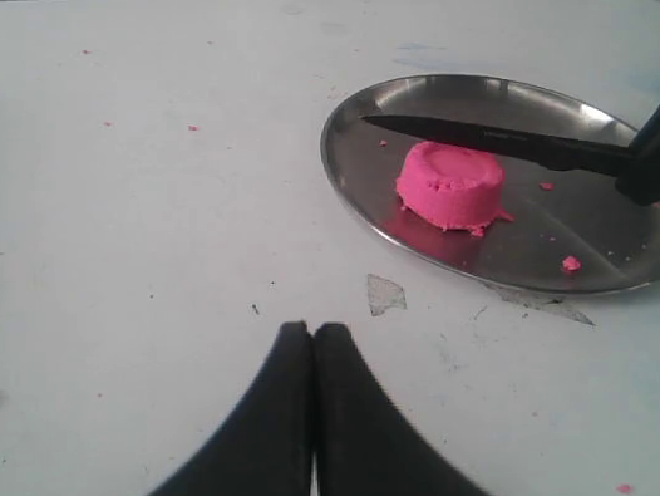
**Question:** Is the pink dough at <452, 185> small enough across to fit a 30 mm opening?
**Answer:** No

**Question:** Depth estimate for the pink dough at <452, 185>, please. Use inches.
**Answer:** I'd say 14.9 in.

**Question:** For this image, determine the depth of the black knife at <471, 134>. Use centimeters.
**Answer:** It's about 37.8 cm away.

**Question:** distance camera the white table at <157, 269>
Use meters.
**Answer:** Estimated at 0.349 m.

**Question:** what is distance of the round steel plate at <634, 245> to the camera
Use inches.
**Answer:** Approximately 15.1 in.

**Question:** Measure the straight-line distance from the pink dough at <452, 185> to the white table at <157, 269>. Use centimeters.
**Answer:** Best guess: 18.2 cm.

